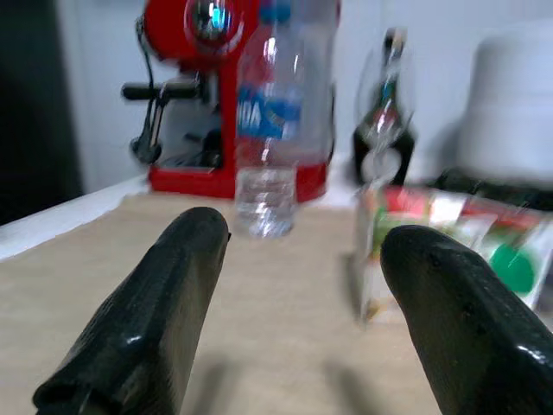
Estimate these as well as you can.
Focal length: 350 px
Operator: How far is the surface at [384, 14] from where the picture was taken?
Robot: 55.3 cm.
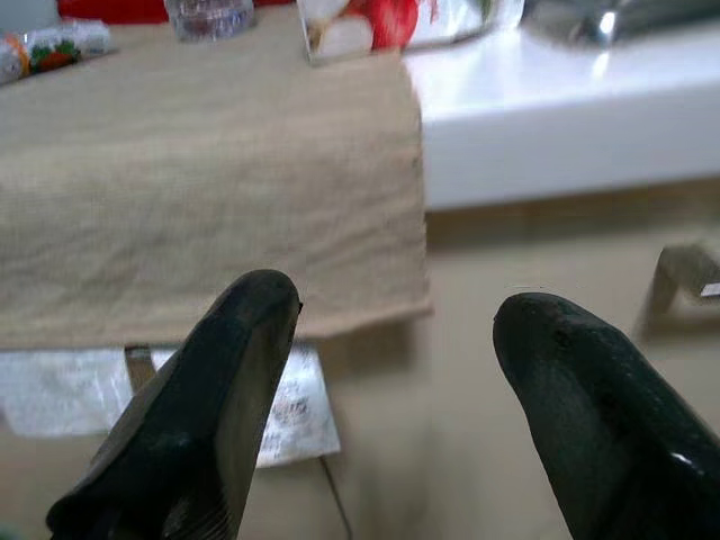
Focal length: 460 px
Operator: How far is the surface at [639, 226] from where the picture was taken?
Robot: 19.2 cm.
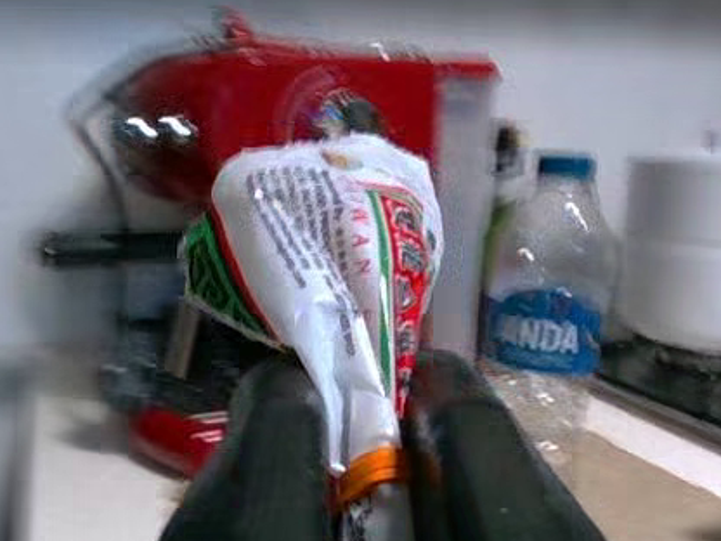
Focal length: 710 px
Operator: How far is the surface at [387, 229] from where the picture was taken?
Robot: 10.9 cm.
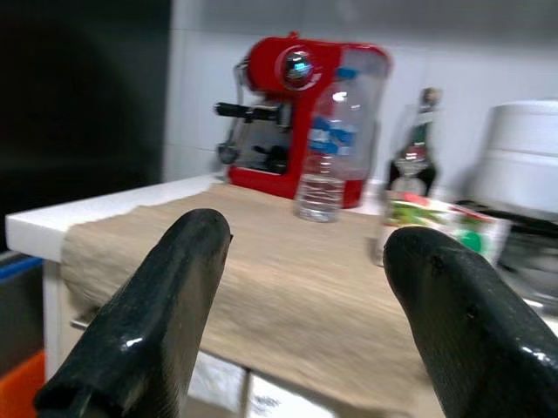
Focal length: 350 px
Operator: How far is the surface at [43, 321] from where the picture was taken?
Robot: 43.7 cm.
